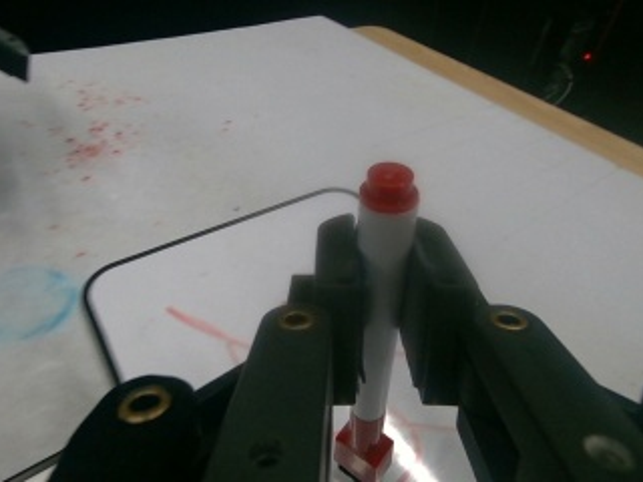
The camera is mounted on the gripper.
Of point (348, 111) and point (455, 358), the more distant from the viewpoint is point (348, 111).
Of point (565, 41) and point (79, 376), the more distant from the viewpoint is point (565, 41).
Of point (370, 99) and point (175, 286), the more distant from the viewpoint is point (370, 99).
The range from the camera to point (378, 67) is 438 millimetres.
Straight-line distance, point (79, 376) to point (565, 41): 1875 millimetres.
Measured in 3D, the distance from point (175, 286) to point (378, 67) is 327 millimetres.
